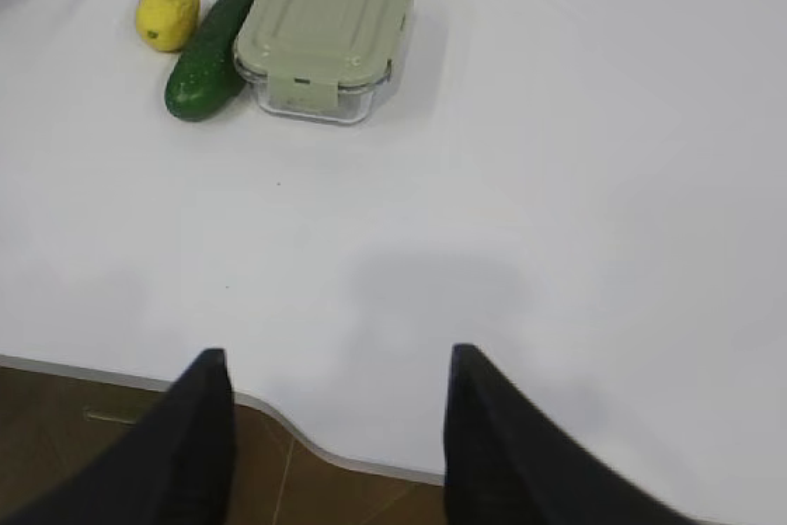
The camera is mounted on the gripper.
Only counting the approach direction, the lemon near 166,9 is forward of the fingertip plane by 42.9 cm.
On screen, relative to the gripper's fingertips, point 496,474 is lower.
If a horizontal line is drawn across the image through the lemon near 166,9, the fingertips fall below it.
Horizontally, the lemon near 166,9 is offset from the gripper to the left.
